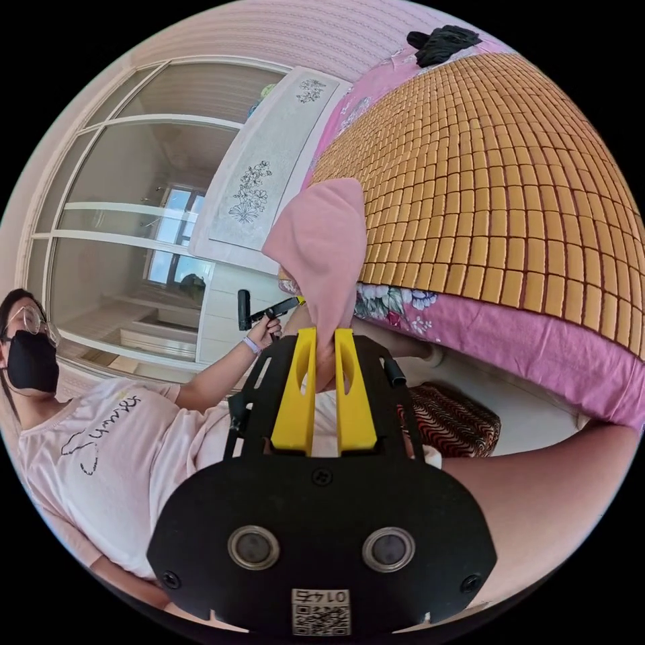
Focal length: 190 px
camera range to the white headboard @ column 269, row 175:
30 in
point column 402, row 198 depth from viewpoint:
9 in
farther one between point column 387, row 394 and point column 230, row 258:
point column 230, row 258
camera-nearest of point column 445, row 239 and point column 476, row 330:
point column 476, row 330
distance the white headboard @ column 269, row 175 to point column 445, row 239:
38 in
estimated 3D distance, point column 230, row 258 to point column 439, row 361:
39 in
